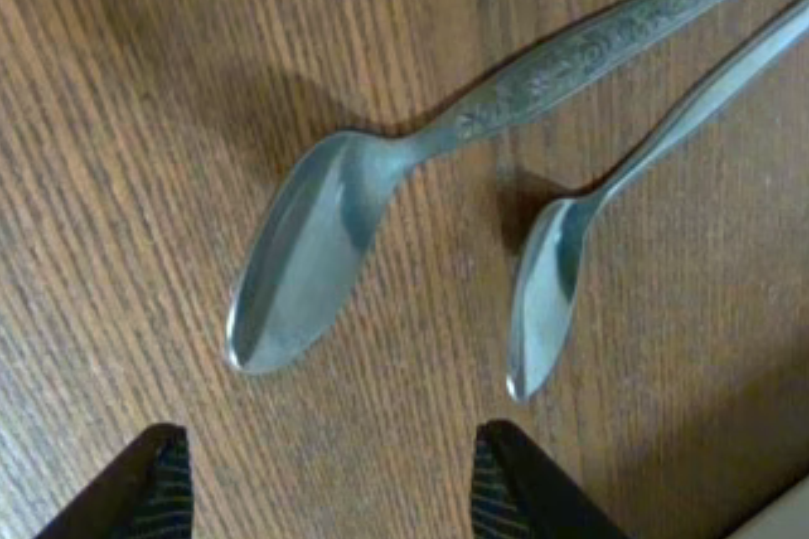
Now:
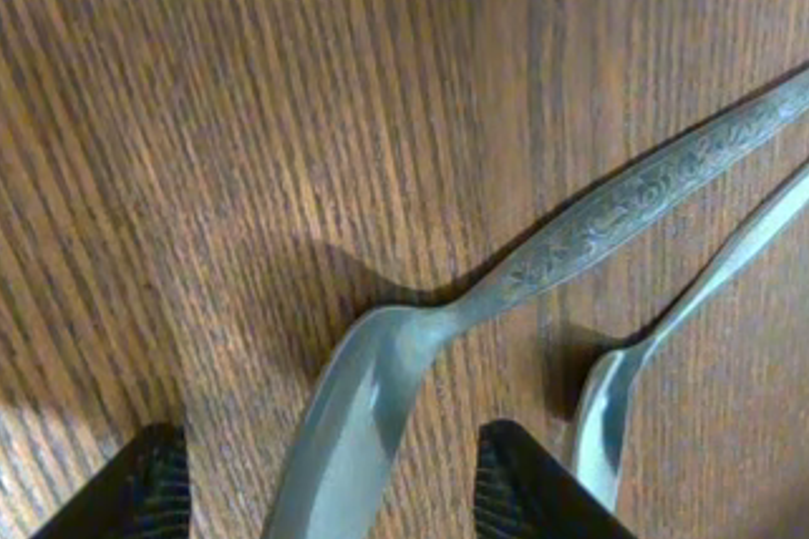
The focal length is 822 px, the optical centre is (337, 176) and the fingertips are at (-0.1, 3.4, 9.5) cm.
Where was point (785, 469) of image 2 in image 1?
[748, 337]
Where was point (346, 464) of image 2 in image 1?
[312, 261]
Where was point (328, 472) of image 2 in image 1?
[294, 260]
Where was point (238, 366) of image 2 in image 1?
[224, 174]
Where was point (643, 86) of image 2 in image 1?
out of view
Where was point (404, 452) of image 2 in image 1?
[372, 265]
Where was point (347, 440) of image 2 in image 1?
[312, 240]
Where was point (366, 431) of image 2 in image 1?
[333, 237]
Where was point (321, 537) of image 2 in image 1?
[290, 313]
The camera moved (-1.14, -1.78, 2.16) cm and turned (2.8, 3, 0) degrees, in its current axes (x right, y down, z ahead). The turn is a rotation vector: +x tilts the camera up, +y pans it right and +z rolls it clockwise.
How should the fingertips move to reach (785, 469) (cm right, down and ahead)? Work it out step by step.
Match in image 1: (748, 337)
Lens distortion: small
Corrected for the turn = (748, 337) rotated by (-2.8, -3, 0) degrees = (700, 375)
Disparity in y = 375 - 469 = -94 px
Pixels from centre = 375 - 176 = 199 px
Depth = (focal length * move down - pixels from centre * move ahead) / disparity = (822 * (-1.78) - 199 * 2.16) / (-94) = (-1463.16 - 429.84) / (-94) = -1893 / (-94) = 20.1 cm
Right of the camera ≈ 11.1 cm
Down from the camera ≈ 7.3 cm
From the fingertips = (right, down, depth) - fingertips = (11.1, 7.3, 20.1) - (-0.1, 3.4, 9.5) = (11.2, 3.9, 10.6) cm
Between the fingers? no
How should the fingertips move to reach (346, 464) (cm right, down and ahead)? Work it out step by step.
Match in image 1: (312, 261)
Lens distortion: small
Corrected for the turn = (312, 261) rotated by (-2.8, -3, 0) degrees = (269, 302)
Disparity in y = 302 - 464 = -162 px
Pixels from centre = 302 - 176 = 126 px
Depth = (focal length * move down - pixels from centre * move ahead) / disparity = (822 * (-1.78) - 126 * 2.16) / (-162) = (-1463.16 - 272.16) / (-162) = -1735.32 / (-162) = 10.7 cm
Right of the camera = (x - centre x) * depth / focal length = (346 - 337) * 10.7 / 822 = 0.1 cm
Down from the camera = (y - centre y) * depth / focal length = (464 - 176) * 10.7 / 822 = 3.7 cm
From the fingertips = (right, down, depth) - fingertips = (0.1, 3.7, 10.7) - (-0.1, 3.4, 9.5) = (0.2, 0.3, 1.2) cm
Between the fingers? maybe
